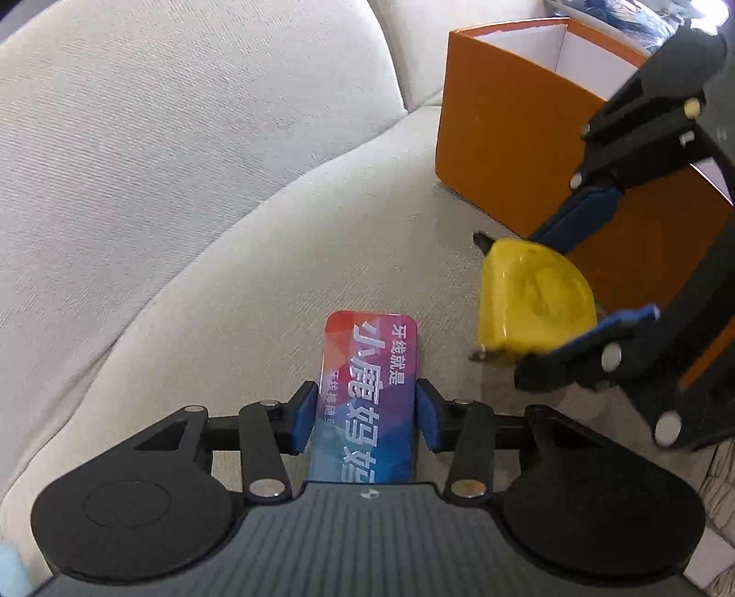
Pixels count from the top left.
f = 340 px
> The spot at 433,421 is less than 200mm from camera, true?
yes
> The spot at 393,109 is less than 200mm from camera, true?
no
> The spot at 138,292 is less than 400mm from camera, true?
yes
